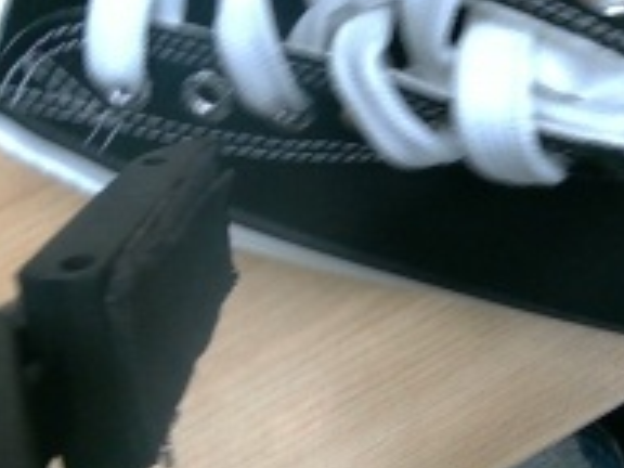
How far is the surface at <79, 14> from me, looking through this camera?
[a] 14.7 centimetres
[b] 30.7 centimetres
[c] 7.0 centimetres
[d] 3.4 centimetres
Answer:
[a]
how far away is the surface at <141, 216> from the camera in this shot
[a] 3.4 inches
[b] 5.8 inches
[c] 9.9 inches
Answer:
[a]
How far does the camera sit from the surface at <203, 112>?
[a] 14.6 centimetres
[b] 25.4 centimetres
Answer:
[a]
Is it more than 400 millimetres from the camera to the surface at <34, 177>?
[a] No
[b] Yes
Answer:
[a]
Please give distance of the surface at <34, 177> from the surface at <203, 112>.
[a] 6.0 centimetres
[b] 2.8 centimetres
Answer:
[a]
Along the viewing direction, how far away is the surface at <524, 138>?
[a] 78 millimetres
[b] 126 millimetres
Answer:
[b]
